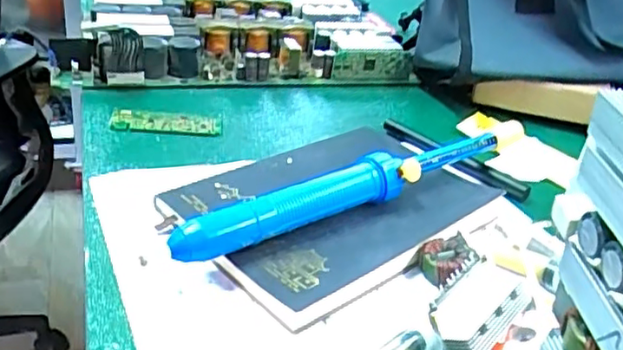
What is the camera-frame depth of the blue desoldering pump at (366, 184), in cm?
45.3
